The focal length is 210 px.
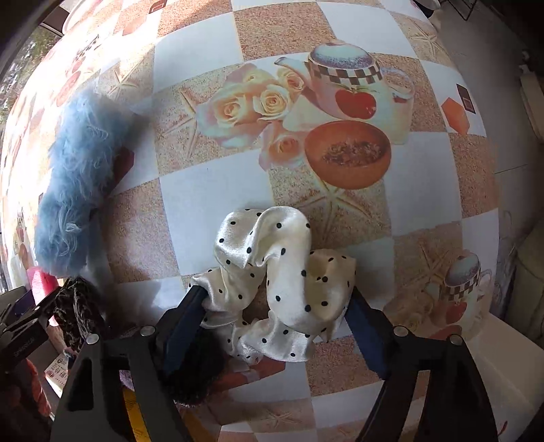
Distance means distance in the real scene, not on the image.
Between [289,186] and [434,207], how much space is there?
0.320 ft

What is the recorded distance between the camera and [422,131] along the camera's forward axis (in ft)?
0.331

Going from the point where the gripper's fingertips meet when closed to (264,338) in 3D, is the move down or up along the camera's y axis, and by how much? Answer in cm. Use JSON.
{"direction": "down", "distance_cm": 1.9}

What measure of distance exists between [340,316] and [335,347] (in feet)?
0.169

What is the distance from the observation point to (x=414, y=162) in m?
0.105

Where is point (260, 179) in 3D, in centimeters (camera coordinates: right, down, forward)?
(-0.7, -2.9, 11.1)

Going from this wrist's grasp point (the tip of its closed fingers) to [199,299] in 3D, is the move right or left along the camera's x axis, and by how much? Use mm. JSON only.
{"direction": "left", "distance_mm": 40}

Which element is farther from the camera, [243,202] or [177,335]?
[243,202]

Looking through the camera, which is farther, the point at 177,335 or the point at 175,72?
the point at 175,72

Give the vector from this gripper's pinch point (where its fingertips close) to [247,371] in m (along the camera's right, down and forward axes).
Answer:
(-0.021, 0.067, 0.001)

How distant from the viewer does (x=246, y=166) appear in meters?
0.110

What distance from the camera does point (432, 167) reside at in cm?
10.4

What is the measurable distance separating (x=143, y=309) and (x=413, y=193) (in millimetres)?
201

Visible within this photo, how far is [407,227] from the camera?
4.38 inches

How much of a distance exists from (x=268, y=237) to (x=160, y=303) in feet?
0.303

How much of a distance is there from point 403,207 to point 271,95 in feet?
0.338

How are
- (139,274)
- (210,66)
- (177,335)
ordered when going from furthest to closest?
(139,274) → (210,66) → (177,335)

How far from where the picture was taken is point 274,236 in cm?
10.0

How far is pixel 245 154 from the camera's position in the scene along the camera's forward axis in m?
0.109

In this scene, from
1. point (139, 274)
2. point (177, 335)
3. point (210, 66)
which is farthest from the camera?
point (139, 274)

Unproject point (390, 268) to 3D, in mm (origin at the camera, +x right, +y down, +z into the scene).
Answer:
(72, 22, 115)

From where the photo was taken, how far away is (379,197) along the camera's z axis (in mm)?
110

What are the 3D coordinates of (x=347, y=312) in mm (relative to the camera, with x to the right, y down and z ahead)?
(37, 41, 97)

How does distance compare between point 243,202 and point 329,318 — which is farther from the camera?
point 243,202

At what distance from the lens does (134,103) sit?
0.343ft

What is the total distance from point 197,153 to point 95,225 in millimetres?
103

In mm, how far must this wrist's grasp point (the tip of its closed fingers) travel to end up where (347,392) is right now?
116
